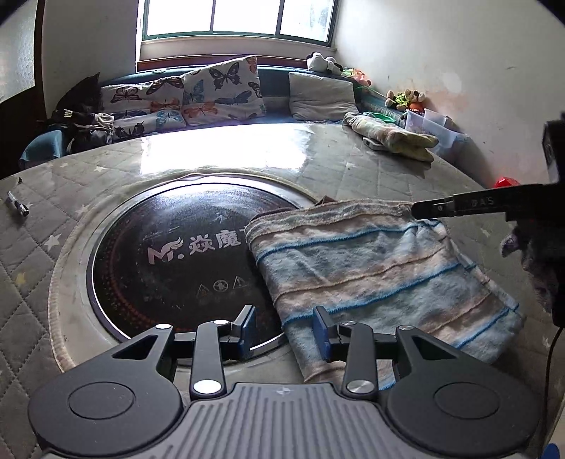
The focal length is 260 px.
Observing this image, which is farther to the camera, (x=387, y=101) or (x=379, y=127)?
(x=387, y=101)

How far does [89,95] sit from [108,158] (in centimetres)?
149.6

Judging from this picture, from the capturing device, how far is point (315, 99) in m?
1.82

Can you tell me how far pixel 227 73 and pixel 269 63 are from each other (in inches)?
24.94

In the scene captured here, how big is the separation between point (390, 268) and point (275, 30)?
3.00m

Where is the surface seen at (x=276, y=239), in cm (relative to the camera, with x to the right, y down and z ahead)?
(-0.7, -0.7, 21.9)

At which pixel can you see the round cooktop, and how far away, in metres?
[169, 254], 0.225 metres

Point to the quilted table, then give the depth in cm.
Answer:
[353, 165], 41.5 cm

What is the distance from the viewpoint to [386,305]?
0.18m

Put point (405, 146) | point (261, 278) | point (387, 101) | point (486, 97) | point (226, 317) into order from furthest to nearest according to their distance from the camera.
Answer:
point (387, 101) > point (486, 97) > point (405, 146) > point (261, 278) > point (226, 317)

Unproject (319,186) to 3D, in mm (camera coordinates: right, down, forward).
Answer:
(46, -83, 342)

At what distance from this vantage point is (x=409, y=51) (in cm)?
157.9

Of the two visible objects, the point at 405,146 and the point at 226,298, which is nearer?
the point at 226,298

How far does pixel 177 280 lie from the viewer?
0.21 m

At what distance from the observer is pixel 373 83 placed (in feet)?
6.78

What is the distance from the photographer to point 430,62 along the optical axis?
145.2 centimetres

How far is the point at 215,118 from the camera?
60.04 inches

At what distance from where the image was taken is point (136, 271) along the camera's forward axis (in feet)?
0.67

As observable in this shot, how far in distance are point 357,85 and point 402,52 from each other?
55.9 cm
